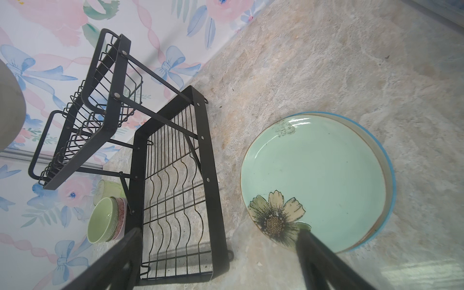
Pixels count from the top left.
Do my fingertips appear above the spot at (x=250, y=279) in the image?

Yes

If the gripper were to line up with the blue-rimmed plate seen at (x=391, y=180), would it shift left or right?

Right

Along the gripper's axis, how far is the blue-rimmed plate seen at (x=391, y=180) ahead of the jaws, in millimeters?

94 millimeters

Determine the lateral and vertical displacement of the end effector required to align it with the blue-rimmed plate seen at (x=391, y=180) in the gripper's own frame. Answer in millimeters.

212 millimeters to the right; 38 millimeters down

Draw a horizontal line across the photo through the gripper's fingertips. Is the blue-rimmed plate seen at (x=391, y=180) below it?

No

